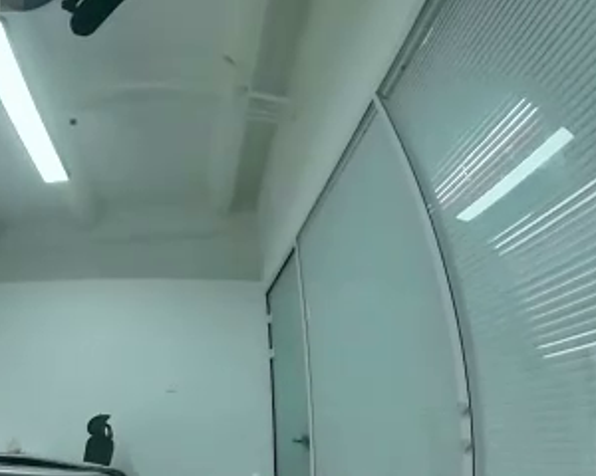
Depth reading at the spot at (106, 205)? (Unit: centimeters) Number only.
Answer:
302
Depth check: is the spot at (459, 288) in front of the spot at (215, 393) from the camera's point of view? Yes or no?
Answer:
yes
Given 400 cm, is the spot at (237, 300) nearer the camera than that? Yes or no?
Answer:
yes
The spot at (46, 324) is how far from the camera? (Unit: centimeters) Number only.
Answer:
218
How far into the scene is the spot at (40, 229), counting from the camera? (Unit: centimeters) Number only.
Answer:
273
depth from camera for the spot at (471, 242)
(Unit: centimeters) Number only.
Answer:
84
